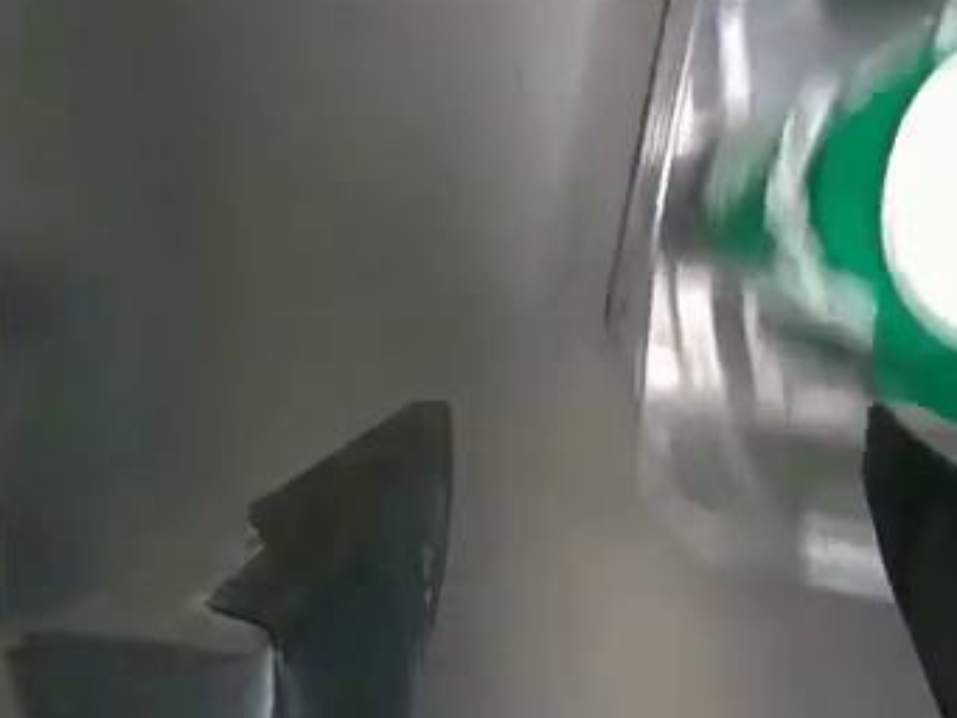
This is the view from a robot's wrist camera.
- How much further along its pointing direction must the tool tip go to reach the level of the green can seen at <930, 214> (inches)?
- Around 2.7 in
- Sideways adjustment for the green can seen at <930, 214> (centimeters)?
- 5.8 cm right
